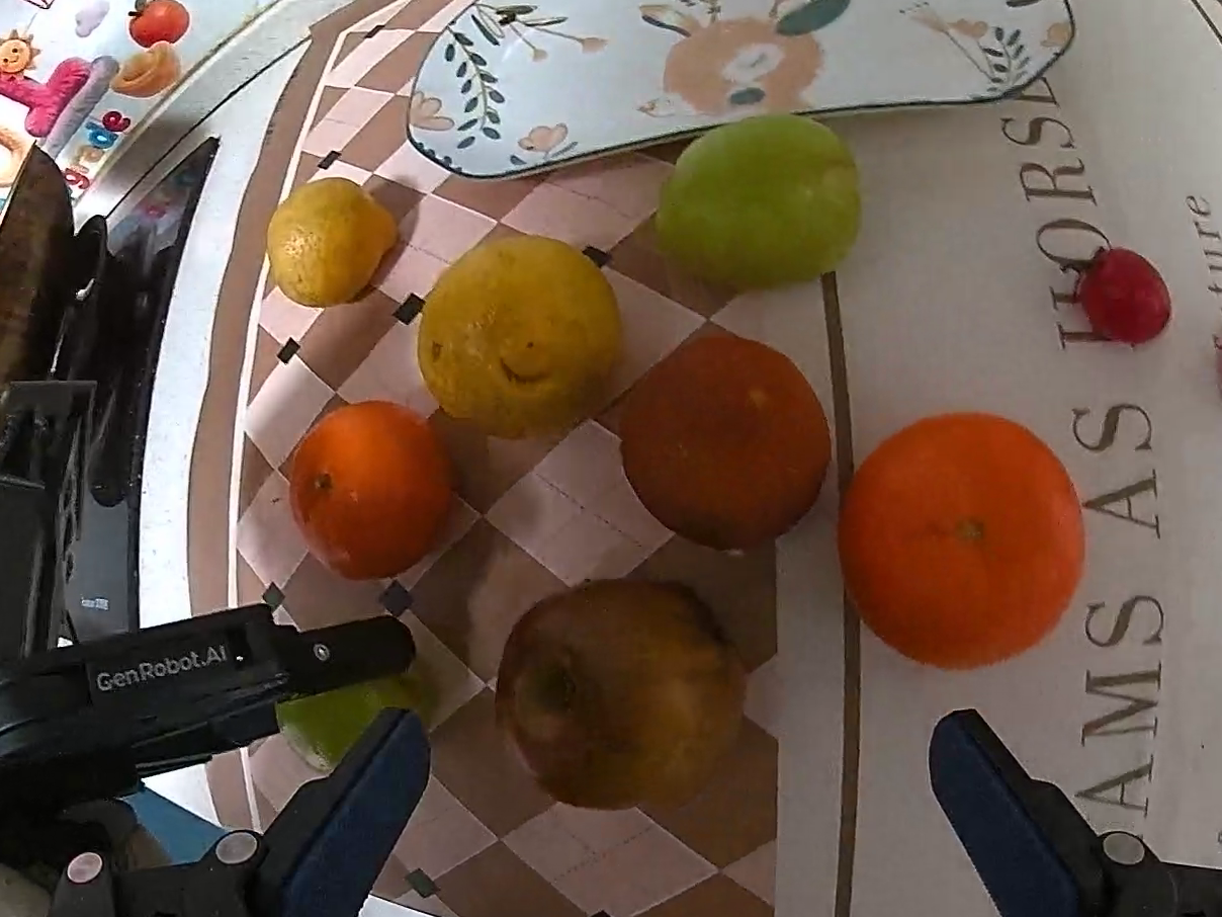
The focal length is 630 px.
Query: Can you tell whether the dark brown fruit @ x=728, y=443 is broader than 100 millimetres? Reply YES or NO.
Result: NO.
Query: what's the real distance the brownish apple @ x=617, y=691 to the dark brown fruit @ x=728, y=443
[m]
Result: 0.062 metres.
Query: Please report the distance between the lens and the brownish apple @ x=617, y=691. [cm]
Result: 14.2 centimetres.
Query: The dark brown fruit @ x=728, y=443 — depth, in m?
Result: 0.139 metres.
